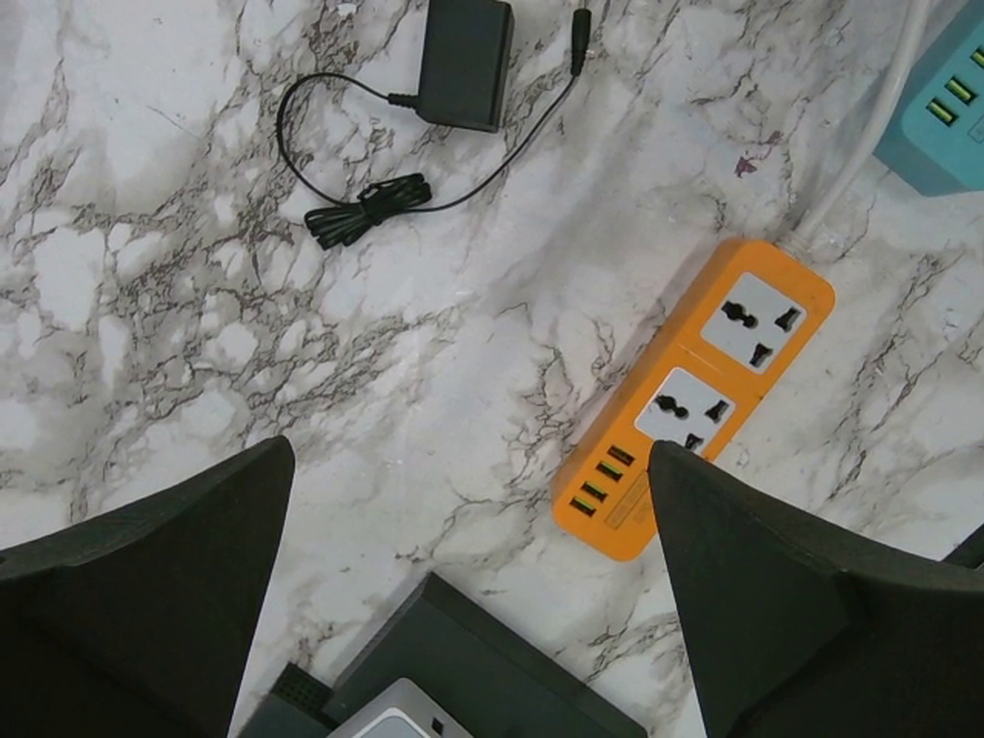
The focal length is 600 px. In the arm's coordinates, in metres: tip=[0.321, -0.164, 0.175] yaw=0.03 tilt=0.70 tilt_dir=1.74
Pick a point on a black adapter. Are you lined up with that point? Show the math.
Black adapter: at (469, 31)
Spot straight below the gripper: (518, 356)
Error right in the picture ~ -0.019 m
Error up in the picture ~ 0.142 m
Picture right, in the arm's axes = (cos(yaw), sin(yaw)) = (cos(0.03), sin(0.03)) = (1.000, 0.030)
Picture up, in the arm's axes = (-sin(yaw), cos(yaw)) = (-0.030, 1.000)
Move = error right * picture right + error up * picture up = -0.019 * (1.000, 0.030) + 0.142 * (-0.030, 1.000) = (-0.023, 0.141) m
New position = tip + move = (0.321, -0.164) + (-0.023, 0.141) = (0.298, -0.023) m
Length of the move = sqrt((-0.023)**2 + 0.141**2) = 0.143 m
Lined up (within 0.02 m)? 0.143 >= 0.02, so no
